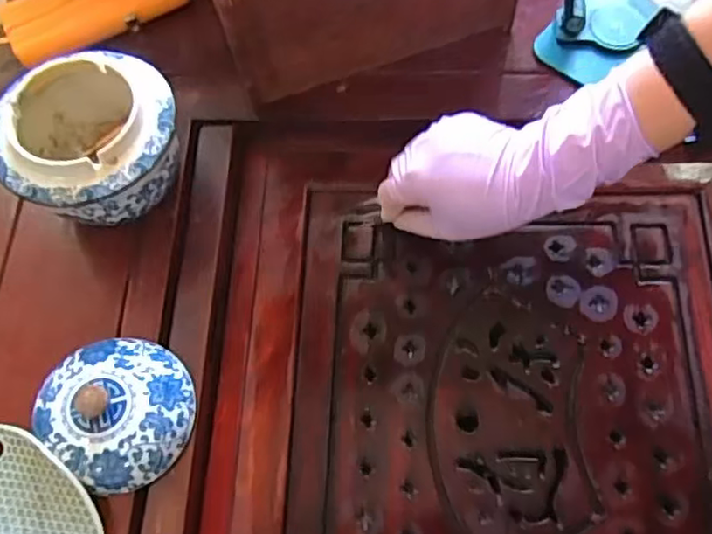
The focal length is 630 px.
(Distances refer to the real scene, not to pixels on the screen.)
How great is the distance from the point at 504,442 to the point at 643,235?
0.196 metres

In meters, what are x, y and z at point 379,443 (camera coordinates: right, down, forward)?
(0.016, 0.122, 0.424)

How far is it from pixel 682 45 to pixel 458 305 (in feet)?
0.713

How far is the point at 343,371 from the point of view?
1.482 feet

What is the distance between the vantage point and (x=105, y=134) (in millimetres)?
482

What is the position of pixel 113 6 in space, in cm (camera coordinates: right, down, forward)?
(-19.4, -20.7, 53.8)

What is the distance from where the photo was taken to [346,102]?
0.507 meters

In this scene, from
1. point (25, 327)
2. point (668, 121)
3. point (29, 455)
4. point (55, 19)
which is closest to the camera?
point (668, 121)

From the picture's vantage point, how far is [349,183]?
510mm

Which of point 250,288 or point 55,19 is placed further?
point 55,19

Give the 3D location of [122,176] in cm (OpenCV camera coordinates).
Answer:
(-14.4, -5.5, 40.3)

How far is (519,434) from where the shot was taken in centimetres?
42.0

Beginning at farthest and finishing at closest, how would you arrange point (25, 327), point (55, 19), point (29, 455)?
point (55, 19) → point (25, 327) → point (29, 455)

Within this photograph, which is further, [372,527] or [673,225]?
[673,225]

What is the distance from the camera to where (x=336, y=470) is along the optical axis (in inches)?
16.65

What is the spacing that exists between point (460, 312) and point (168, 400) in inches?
8.43

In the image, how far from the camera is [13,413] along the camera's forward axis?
405 millimetres

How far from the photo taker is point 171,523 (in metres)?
0.380

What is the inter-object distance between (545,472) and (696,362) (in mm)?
139

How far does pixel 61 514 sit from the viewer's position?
37.2 centimetres

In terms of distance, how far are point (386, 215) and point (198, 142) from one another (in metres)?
0.161

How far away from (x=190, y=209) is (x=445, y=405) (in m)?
0.240

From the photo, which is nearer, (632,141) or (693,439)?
(632,141)
